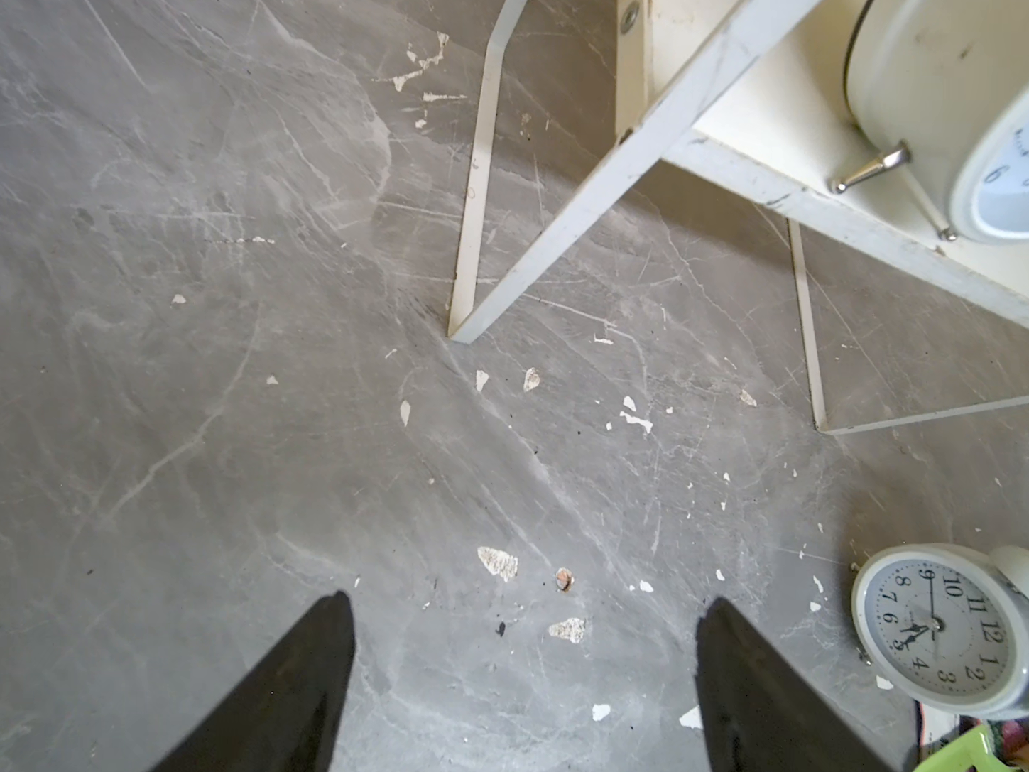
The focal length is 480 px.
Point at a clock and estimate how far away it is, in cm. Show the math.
Position in the image: (959, 617)
Opposite edges: (960, 714), (1007, 546)
Apparent span = √((1007 − 960)² + (714 − 546)²) = 174 px
Real span ≈ 9.2 cm
Depth = focal length × real span ÷ apparent span = 480 × 9.2 ÷ 174 = 25.4 cm
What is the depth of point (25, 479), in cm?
16.9
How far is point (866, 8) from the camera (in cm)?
12.6
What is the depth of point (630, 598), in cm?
25.3
